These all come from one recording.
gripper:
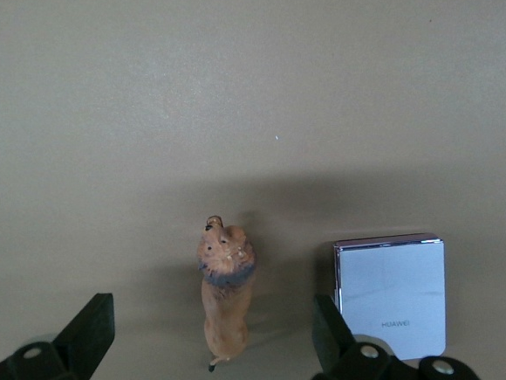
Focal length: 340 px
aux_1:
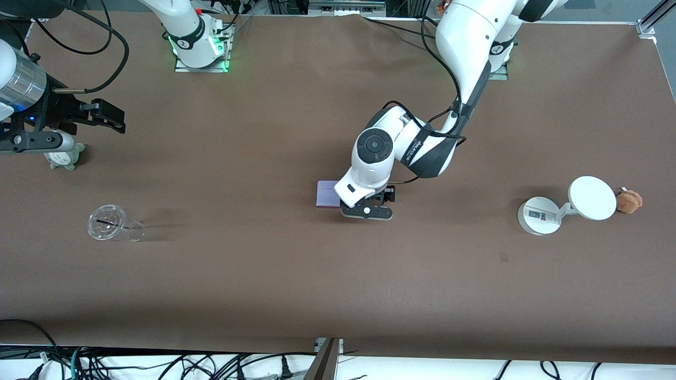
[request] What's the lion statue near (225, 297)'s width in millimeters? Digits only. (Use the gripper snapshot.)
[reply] 31
